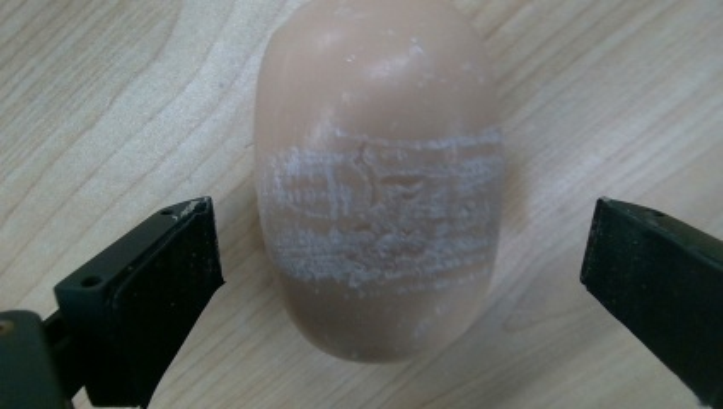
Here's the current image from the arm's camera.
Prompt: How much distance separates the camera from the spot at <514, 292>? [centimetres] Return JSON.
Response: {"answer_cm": 11.5}

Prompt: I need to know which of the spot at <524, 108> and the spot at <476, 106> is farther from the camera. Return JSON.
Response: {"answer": "spot at <524, 108>"}

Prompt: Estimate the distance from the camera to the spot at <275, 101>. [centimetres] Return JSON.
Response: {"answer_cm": 6.8}

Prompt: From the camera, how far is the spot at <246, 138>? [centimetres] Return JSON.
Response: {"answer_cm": 10.0}

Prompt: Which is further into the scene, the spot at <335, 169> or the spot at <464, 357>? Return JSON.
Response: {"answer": "spot at <464, 357>"}

